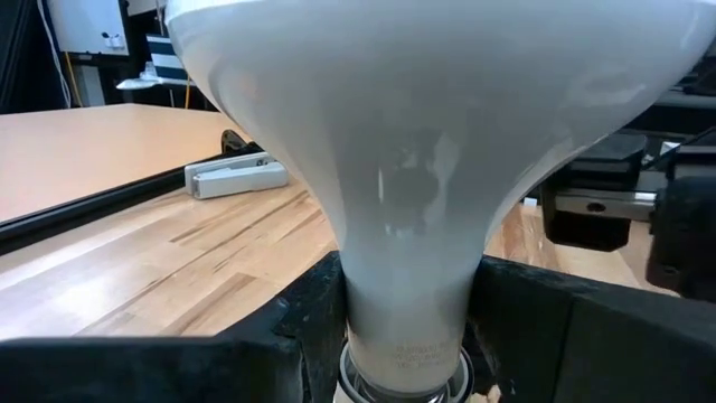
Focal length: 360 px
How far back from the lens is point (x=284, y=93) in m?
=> 0.057
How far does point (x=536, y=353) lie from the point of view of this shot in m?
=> 0.069
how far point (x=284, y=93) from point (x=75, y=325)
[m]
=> 0.249
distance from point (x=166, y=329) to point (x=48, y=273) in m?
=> 0.125
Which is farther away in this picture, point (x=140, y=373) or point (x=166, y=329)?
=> point (x=166, y=329)
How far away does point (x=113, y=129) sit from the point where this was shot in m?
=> 0.760
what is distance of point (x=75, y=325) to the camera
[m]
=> 0.221
